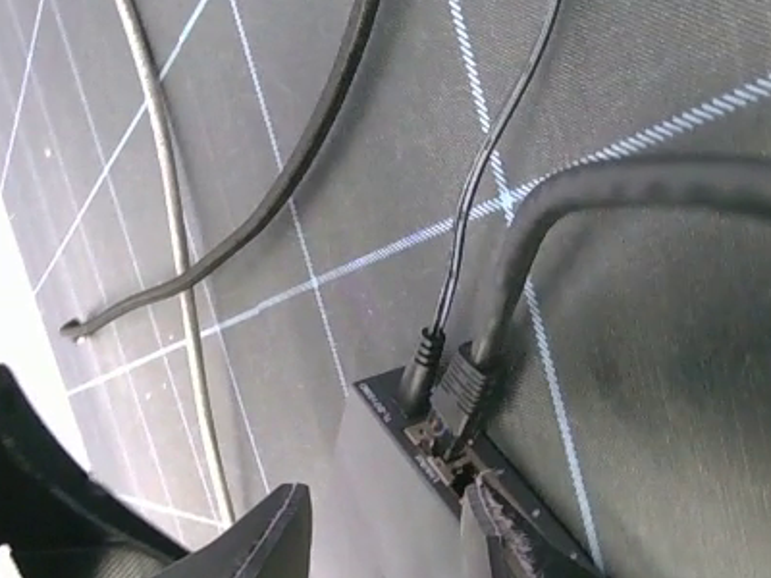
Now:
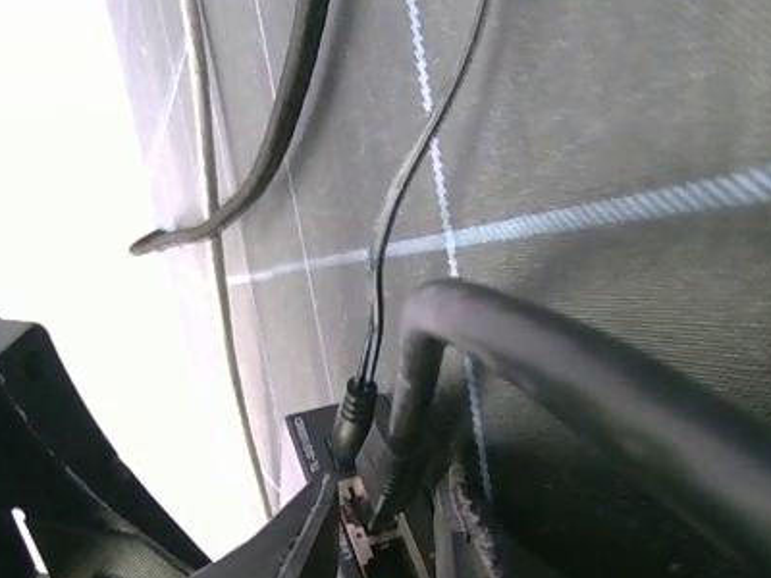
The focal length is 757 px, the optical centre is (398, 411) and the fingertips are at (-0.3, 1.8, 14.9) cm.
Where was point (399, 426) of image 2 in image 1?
[488, 343]
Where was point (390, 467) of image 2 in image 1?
[475, 386]
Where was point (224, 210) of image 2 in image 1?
[214, 254]
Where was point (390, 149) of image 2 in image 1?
[434, 148]
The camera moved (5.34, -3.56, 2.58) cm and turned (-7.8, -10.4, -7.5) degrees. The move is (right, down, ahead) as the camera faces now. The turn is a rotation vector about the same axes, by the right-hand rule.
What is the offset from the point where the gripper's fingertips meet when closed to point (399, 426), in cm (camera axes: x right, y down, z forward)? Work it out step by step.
Match in image 1: (488, 343)
Lens distortion: small
Corrected for the turn = (488, 343) rotated by (7.8, 10.4, 7.5) degrees = (651, 255)
Shift in x = 651 - 399 = 252 px
Pixels from centre = 651 - 398 = 253 px
Depth = (focal length * move right - pixels from centre * move ahead) / shift = (757 * 5.34 - 253 * 2.58) / 252 = (4042.38 - 652.74) / 252 = 3389.64 / 252 = 13.5 cm
Right of the camera = (x - centre x) * depth / focal length = (399 - 398) * 13.5 / 757 = 0.0 cm
Down from the camera = (y - centre y) * depth / focal length = (426 - 411) * 13.5 / 757 = 0.3 cm
From the fingertips = (right, down, depth) - fingertips = (0.0, 0.3, 13.5) - (-0.3, 1.8, 14.9) = (0.3, -1.5, -1.4) cm
Between the fingers? no
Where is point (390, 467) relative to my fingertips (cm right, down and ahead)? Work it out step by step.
Match in image 1: (475, 386)
Lens distortion: small
Corrected for the turn = (475, 386) rotated by (7.8, 10.4, 7.5) degrees = (630, 299)
Shift in x = 630 - 390 = 240 px
Pixels from centre = 630 - 398 = 232 px
Depth = (focal length * move right - pixels from centre * move ahead) / shift = (757 * 5.34 - 232 * 2.58) / 240 = (4042.38 - 598.56) / 240 = 3443.82 / 240 = 14.3 cm
Right of the camera = (x - centre x) * depth / focal length = (390 - 398) * 14.3 / 757 = -0.2 cm
Down from the camera = (y - centre y) * depth / focal length = (467 - 411) * 14.3 / 757 = 1.1 cm
From the fingertips = (right, down, depth) - fingertips = (-0.2, 1.1, 14.3) - (-0.3, 1.8, 14.9) = (0.1, -0.7, -0.6) cm
Between the fingers? yes
